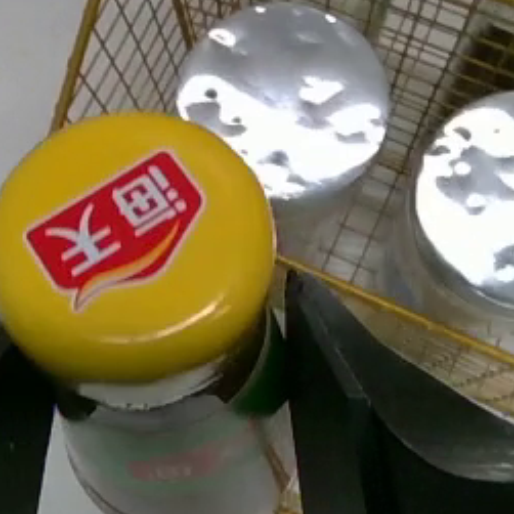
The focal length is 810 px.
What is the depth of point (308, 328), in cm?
11.6
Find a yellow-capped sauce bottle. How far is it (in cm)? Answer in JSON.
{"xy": [127, 238], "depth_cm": 9.1}
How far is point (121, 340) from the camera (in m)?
0.086
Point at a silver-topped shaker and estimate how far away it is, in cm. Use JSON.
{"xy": [283, 80], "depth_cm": 21.3}
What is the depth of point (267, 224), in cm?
9.4
